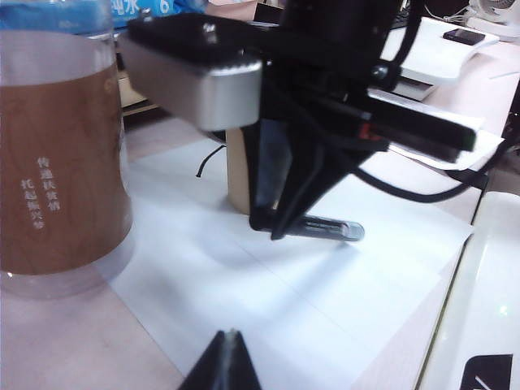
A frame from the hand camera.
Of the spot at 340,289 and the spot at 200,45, the spot at 200,45 is higher.
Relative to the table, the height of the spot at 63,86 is 0.144 m.
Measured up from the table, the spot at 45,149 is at 0.114 m.
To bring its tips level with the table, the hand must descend 0.128 m.
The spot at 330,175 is 0.109 m above the table.
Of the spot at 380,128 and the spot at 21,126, the spot at 380,128 is higher.
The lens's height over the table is 0.215 m.
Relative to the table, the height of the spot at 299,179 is 0.111 m.
